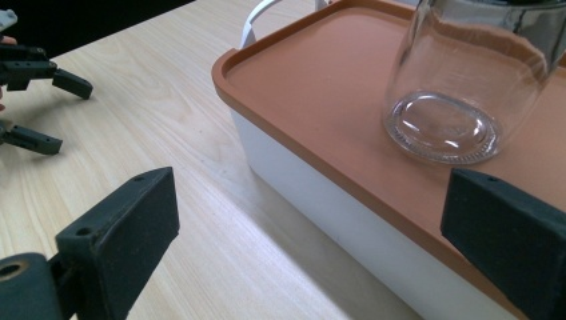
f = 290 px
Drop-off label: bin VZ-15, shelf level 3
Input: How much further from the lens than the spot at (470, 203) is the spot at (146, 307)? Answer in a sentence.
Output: From the camera, the spot at (146, 307) is more distant than the spot at (470, 203) by 11.7 centimetres.
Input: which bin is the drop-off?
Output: The drop-off is bin VZ-15.
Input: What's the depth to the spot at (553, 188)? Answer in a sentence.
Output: Measured from the camera, the spot at (553, 188) is 13.6 centimetres away.
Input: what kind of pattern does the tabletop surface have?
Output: light wood grain
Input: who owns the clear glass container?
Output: can't tell from the photo
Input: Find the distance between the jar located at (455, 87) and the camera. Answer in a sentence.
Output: The distance between the lens and the jar located at (455, 87) is 13.1 centimetres.
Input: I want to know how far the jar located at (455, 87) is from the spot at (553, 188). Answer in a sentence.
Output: The spot at (553, 188) lies at a distance from the jar located at (455, 87) of about 6.8 centimetres.
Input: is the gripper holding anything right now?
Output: No, the jaws are open with nothing gripped between them.
